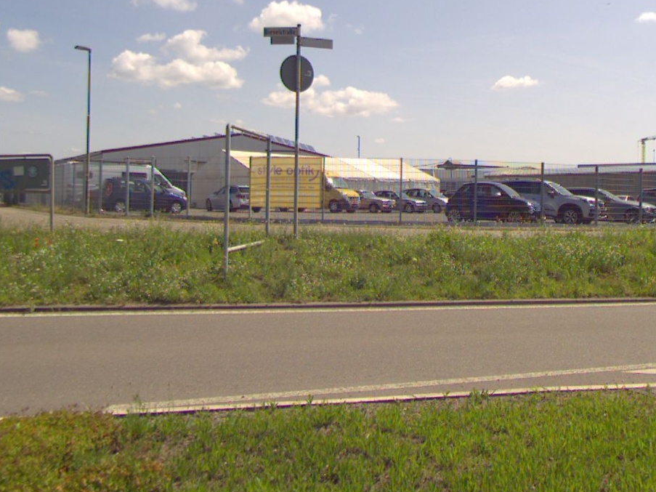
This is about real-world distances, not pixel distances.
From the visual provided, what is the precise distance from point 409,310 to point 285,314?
60.2 inches

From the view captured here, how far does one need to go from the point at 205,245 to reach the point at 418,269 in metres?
3.28

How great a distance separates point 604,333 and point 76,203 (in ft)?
89.5

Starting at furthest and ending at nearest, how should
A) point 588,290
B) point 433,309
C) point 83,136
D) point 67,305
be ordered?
point 83,136, point 588,290, point 433,309, point 67,305

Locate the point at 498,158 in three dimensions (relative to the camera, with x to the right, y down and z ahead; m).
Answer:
(5.71, -2.80, 23.47)

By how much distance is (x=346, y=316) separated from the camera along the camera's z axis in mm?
8504

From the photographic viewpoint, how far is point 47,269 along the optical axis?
9396mm

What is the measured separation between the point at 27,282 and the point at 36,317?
4.19 feet

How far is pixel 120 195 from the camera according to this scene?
26767 mm

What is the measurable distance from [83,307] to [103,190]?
2539 cm

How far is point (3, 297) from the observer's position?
8637mm

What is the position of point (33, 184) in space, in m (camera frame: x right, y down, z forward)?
(-4.96, -1.01, 12.33)

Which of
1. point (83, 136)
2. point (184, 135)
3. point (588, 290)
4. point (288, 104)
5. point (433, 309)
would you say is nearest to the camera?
point (433, 309)

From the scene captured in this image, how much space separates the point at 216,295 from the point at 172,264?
4.05 feet

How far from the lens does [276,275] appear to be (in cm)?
973

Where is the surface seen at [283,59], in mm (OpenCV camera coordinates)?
(-718, -2945, 11591)

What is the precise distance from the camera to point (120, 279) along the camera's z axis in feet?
30.7

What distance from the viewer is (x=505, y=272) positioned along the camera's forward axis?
34.2 feet

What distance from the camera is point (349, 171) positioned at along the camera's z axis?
4902 cm

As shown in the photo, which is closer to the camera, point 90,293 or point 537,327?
point 537,327

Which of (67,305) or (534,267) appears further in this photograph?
(534,267)

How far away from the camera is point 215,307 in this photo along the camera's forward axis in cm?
879
